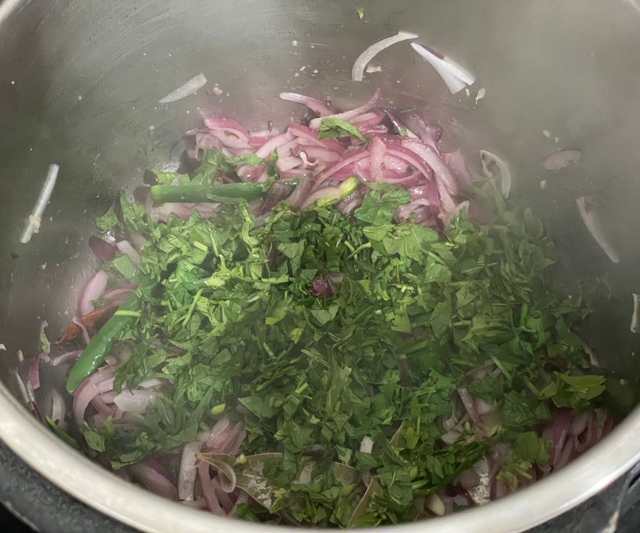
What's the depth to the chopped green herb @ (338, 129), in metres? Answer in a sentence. The depth of the chopped green herb @ (338, 129) is 0.242 m.
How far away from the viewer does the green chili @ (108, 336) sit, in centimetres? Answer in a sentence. The distance from the camera to the green chili @ (108, 336) is 21.3 cm.
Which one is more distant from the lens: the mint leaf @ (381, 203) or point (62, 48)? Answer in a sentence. Between the mint leaf @ (381, 203) and point (62, 48), the one lying at greater depth is the mint leaf @ (381, 203).
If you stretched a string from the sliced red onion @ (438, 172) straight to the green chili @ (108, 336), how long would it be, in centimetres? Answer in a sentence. Measured point to point, the sliced red onion @ (438, 172) and the green chili @ (108, 336) are 13.5 cm apart.
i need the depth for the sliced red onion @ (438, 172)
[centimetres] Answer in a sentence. Looking through the camera, the sliced red onion @ (438, 172) is about 23.9 cm away.
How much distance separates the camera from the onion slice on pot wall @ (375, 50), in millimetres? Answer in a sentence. From the lens, the onion slice on pot wall @ (375, 50) is about 231 mm away.
